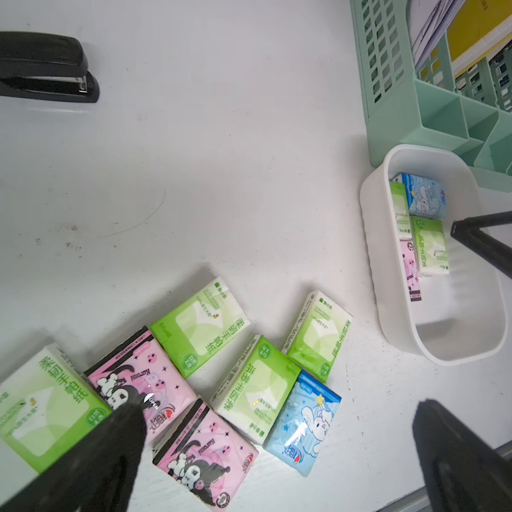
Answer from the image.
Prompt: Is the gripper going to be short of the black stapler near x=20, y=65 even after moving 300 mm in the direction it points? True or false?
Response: False.

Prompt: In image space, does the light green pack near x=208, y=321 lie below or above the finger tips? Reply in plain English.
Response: In the image, the light green pack near x=208, y=321 is above the finger tips.

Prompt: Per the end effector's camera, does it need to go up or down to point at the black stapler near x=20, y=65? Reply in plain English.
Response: In the gripper's camera frame, the direction toward the black stapler near x=20, y=65 is up.

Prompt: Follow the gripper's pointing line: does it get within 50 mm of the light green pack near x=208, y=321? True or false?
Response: False.

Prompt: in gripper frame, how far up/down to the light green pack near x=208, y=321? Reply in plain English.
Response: In the gripper's frame, the vertical correction needed to align with the light green pack near x=208, y=321 is 80 mm down.

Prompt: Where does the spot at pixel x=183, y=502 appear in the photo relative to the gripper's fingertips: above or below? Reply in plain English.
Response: In the photo, the spot at pixel x=183, y=502 is below the gripper's fingertips.

